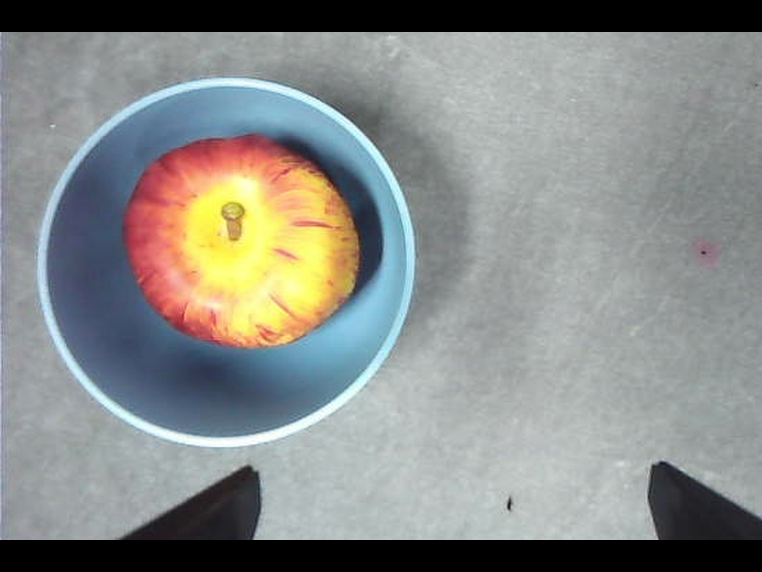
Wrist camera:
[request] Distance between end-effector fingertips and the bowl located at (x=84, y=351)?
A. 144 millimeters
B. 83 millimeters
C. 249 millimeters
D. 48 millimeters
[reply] A
